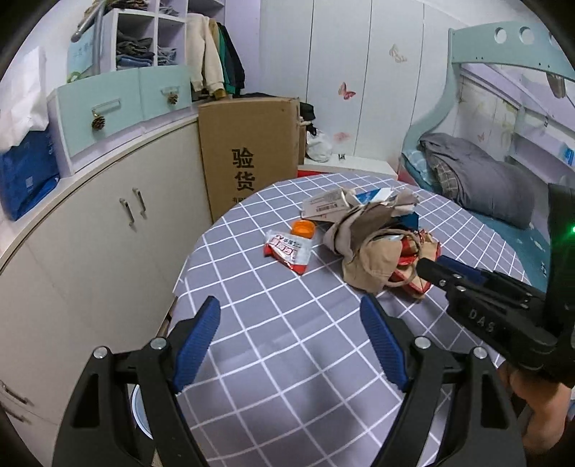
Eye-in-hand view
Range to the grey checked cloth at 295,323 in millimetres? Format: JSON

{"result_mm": 195}

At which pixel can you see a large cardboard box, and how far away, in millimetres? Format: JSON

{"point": [248, 155], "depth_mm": 948}

